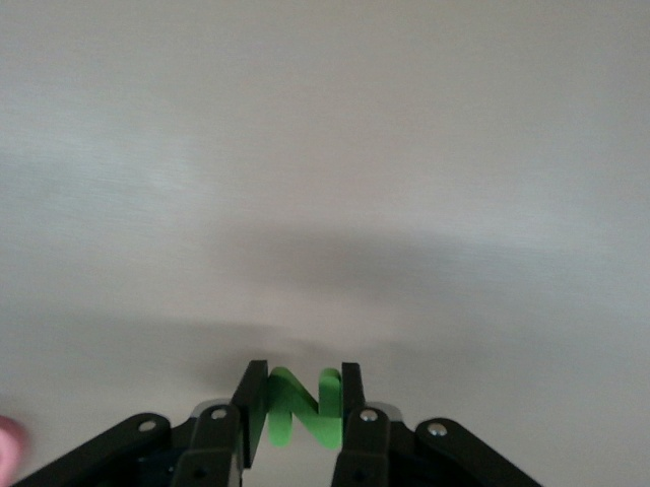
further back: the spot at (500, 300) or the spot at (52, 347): spot at (500, 300)
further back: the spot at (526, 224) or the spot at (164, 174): spot at (526, 224)
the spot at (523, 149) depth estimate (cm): 21
